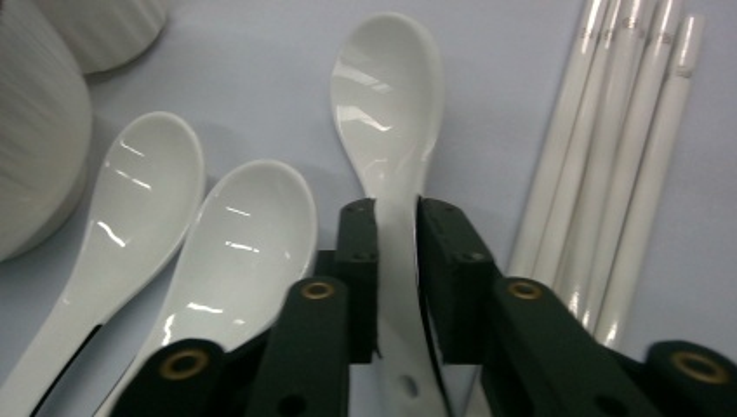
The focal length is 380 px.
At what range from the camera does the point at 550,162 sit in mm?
121

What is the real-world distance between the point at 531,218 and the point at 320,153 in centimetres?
7.6

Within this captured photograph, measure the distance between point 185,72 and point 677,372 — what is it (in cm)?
19.3

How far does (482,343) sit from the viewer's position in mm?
74

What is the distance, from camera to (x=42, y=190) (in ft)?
0.365

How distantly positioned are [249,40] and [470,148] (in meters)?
0.115

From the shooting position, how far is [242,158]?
0.145m

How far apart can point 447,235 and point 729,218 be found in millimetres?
95

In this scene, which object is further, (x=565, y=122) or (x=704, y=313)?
(x=565, y=122)

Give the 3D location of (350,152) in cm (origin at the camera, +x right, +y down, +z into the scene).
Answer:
(-0.6, -1.9, 12.5)

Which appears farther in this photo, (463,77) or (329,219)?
(463,77)

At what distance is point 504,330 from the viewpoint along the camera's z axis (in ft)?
0.209

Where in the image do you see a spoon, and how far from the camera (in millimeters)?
[388,105], 122 millimeters

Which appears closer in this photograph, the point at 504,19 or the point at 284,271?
the point at 284,271

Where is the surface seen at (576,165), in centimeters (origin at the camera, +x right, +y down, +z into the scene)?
(6.6, -1.3, 11.8)

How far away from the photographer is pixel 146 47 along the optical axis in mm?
180

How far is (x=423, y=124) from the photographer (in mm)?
108

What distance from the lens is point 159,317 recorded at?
0.111m
